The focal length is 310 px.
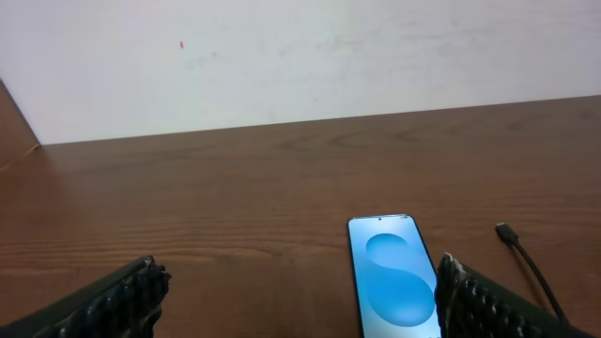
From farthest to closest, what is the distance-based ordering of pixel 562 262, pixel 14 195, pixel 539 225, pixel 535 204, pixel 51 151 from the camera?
pixel 51 151 > pixel 14 195 > pixel 535 204 > pixel 539 225 > pixel 562 262

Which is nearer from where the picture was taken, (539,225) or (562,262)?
(562,262)

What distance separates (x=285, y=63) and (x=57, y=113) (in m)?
0.456

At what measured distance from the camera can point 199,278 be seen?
30.3 centimetres

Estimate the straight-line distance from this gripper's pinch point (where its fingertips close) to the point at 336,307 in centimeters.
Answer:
19.1

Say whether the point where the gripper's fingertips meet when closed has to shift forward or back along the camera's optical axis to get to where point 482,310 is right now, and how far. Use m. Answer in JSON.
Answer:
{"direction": "back", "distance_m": 0.018}

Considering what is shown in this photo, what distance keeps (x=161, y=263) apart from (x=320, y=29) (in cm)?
43.8

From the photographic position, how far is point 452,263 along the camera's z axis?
0.094m

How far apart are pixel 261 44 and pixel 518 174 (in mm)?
447

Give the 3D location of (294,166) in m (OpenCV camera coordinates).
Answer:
(-0.013, -0.004, 0.470)

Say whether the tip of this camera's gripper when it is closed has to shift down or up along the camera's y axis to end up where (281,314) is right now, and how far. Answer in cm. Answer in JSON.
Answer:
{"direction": "down", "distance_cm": 9.1}

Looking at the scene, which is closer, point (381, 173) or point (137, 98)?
point (381, 173)

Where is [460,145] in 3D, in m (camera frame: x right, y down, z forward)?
(0.249, -0.037, 0.480)

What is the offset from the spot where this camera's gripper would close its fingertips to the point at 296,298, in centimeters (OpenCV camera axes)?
(-0.5, 8.3, 18.0)

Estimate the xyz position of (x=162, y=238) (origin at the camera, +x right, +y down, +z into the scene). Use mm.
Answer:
(-164, 82, 356)

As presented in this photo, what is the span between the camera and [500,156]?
446mm

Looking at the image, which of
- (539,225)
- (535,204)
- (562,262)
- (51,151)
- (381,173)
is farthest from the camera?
(51,151)

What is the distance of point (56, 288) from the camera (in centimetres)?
30.7

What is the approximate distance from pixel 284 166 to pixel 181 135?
26.0 cm

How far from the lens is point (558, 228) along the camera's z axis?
316mm

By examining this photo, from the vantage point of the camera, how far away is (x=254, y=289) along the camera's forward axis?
0.941 feet

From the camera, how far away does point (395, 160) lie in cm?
46.1

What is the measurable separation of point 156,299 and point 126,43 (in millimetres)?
572

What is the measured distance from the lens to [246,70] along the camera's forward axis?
56.0 centimetres

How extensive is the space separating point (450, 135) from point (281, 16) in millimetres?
350

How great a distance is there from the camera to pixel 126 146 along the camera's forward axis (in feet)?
1.926

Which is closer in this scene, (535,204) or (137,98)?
(535,204)
